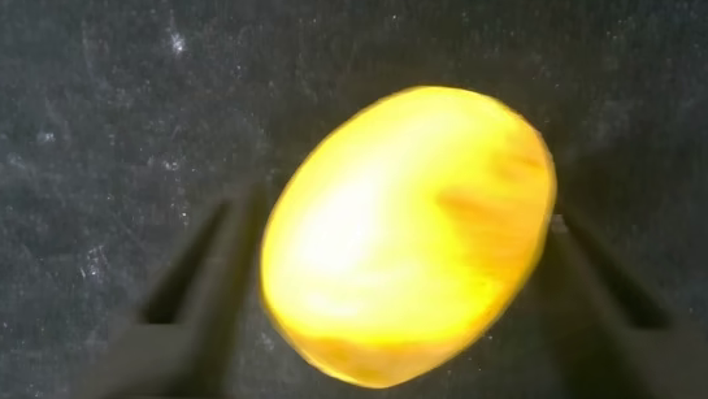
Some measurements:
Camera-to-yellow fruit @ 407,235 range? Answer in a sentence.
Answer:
The estimated depth of the yellow fruit @ 407,235 from the camera is 8.5cm.
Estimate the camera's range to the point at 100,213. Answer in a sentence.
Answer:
The estimated depth of the point at 100,213 from the camera is 13.8cm.
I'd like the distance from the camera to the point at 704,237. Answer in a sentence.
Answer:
The camera sees the point at 704,237 at a depth of 14.0cm.
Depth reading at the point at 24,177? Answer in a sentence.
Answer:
In camera coordinates, the point at 24,177 has a depth of 13.4cm.
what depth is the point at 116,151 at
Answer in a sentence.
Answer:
The image puts the point at 116,151 at a depth of 13.1cm.
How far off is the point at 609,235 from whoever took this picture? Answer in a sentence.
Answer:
From the look of it, the point at 609,235 is 14.0cm from the camera.
